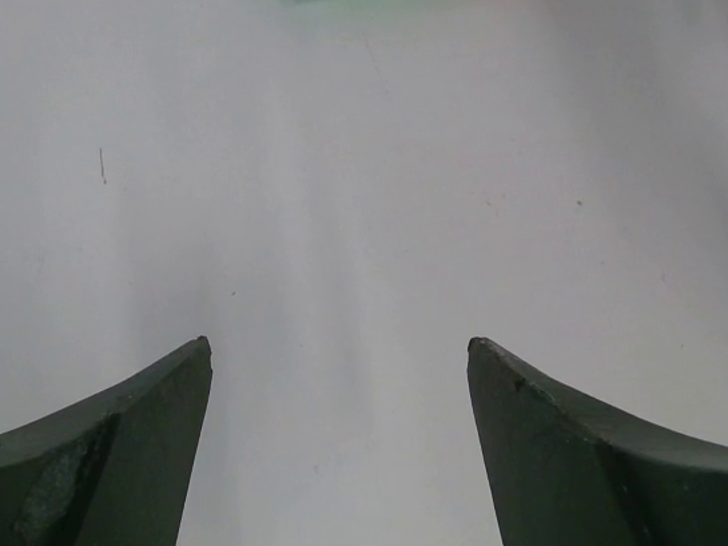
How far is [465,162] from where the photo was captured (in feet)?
1.258

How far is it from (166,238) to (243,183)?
0.209 feet

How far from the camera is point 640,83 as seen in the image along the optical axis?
1.371 ft

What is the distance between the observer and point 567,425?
3.36 inches

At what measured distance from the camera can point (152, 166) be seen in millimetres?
349

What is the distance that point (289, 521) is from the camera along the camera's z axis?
319 millimetres

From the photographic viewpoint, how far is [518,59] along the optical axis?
0.407m

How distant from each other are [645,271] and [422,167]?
0.180 m

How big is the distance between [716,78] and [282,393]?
41.9 centimetres

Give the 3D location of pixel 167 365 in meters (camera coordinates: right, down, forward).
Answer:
(-0.045, 0.021, 0.117)

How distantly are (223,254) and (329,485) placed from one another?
0.540ft

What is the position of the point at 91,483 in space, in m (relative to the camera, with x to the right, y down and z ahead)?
(-0.042, 0.032, 0.077)

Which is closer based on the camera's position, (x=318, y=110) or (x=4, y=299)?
(x=4, y=299)

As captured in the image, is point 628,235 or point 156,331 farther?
point 628,235

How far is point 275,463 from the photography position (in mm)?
324

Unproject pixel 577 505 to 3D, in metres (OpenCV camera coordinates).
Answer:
(0.033, 0.036, 0.082)

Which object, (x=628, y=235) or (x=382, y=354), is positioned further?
(x=628, y=235)

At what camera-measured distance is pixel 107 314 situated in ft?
1.070

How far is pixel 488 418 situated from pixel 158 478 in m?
0.078

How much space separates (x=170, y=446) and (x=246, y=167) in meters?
0.274

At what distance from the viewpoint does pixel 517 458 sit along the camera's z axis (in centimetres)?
10.8
